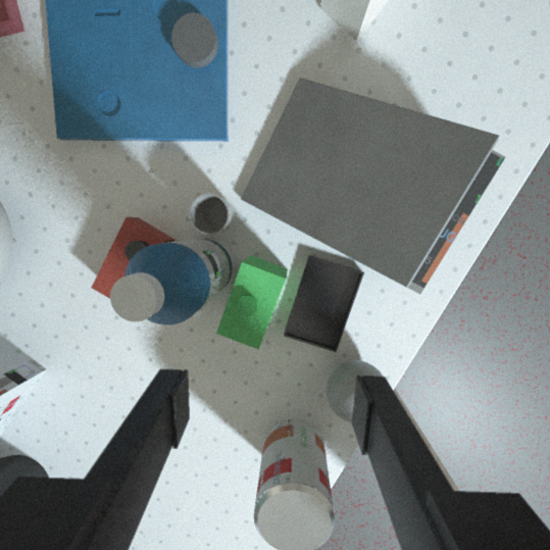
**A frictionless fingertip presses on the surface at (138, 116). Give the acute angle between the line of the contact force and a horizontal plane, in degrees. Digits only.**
90

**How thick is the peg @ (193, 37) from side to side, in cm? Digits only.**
4.3

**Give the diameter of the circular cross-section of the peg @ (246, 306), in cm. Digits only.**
1.9

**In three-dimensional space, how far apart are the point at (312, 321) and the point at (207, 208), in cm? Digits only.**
17.1

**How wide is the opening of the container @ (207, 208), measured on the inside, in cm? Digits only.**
3.6

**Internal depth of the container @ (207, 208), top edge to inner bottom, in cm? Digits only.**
4.2

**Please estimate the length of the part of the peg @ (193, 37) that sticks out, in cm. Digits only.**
1.2

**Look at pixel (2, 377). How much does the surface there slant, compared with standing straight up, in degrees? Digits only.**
0

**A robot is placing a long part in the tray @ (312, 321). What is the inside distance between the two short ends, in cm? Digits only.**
9.0

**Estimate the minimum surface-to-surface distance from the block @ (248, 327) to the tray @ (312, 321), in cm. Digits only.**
1.8

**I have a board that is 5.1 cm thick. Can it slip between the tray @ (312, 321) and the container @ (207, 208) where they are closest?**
Yes.

